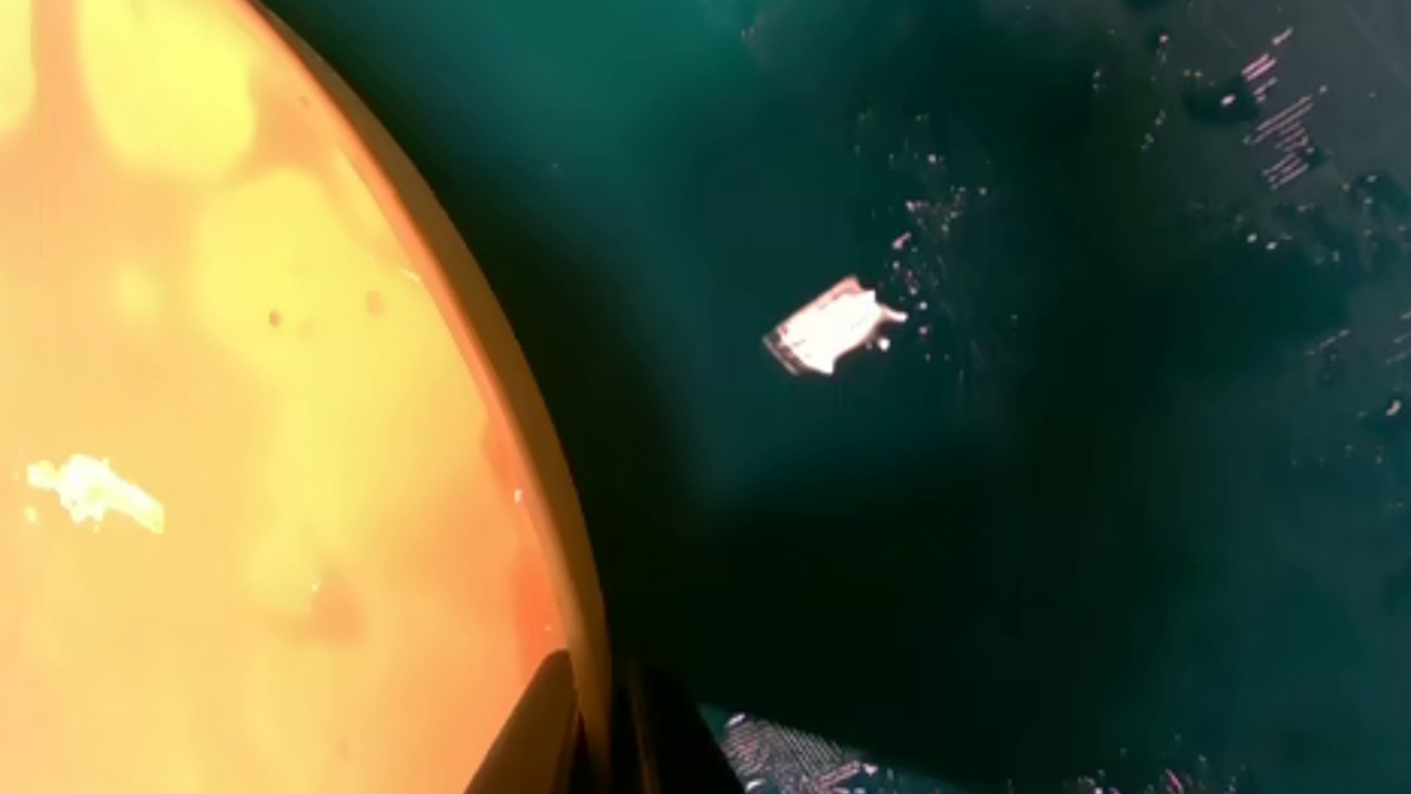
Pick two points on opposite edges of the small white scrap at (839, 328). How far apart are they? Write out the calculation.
True span: about 1.0 cm
Endpoints: (785, 365), (879, 302)
Span in pixels = sqrt((879 - 785)^2 + (365 - 302)^2) = 113 px
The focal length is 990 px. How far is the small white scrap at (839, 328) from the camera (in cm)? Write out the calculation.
Distance from the camera = focal length * true span / span in pixels = 990 * 1.0 / 113 = 8.8 cm
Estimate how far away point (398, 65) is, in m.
0.103
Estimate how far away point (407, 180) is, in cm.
9.9
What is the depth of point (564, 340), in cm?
10.1
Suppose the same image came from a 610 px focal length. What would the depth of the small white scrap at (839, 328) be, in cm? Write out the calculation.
Distance from the camera = focal length * true span / span in pixels = 610 * 1.0 / 113 = 5.4 cm
